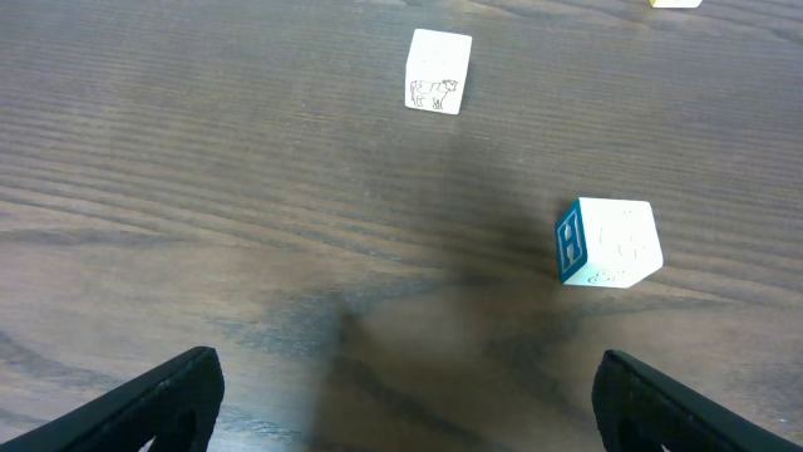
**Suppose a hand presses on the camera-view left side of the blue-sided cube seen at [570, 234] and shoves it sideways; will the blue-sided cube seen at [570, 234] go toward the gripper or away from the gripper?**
Away from the gripper

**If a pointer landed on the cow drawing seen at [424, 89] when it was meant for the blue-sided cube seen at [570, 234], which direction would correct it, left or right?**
Right

